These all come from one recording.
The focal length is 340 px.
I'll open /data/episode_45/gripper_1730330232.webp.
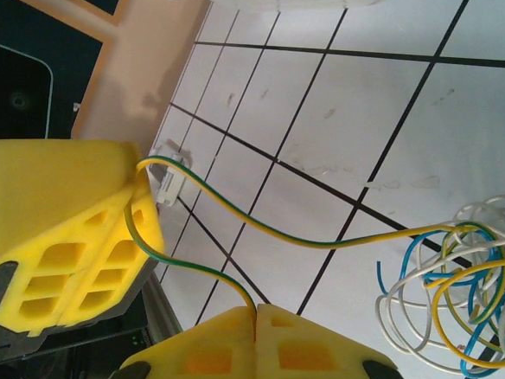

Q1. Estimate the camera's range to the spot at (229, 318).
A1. The spot at (229, 318) sits about 82 mm away.

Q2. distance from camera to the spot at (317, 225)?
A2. Roughly 247 mm from the viewpoint.

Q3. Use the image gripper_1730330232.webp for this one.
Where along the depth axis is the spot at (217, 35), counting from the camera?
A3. The camera is 471 mm from the spot at (217, 35).

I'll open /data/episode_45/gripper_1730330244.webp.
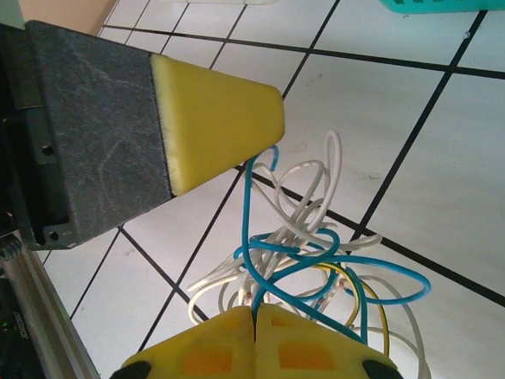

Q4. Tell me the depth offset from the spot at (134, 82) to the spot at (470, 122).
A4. Roughly 94 mm farther from the camera.

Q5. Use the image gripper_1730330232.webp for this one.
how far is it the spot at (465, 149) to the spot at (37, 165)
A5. That's roughly 195 mm.

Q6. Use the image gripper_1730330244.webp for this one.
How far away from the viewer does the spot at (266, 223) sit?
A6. The depth is 224 mm.

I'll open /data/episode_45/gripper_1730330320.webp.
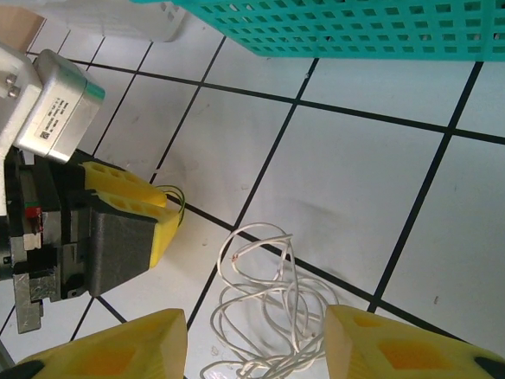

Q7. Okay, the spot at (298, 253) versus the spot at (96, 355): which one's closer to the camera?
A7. The spot at (96, 355) is closest.

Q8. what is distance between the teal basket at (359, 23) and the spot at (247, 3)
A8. Around 60 mm.

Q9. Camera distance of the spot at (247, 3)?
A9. I'd estimate 185 mm.

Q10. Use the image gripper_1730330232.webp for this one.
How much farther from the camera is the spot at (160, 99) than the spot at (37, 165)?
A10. Looks like 531 mm.

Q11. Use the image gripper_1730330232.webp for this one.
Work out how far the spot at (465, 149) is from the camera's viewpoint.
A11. 183 mm or so.

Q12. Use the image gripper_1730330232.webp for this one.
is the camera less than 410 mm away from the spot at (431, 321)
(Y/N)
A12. Y

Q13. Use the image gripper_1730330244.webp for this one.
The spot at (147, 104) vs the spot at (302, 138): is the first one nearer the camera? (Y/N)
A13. Y

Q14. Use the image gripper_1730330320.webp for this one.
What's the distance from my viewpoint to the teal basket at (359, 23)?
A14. Roughly 177 mm.

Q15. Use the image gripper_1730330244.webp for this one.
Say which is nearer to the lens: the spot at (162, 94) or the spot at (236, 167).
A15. Looks like the spot at (162, 94).

